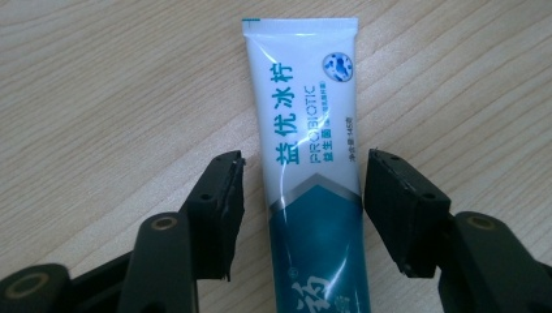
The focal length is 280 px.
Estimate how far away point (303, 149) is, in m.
0.101
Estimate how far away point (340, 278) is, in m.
0.094
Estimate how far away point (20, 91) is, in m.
0.126
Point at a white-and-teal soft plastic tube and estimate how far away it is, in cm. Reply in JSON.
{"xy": [300, 48], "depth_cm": 10.8}
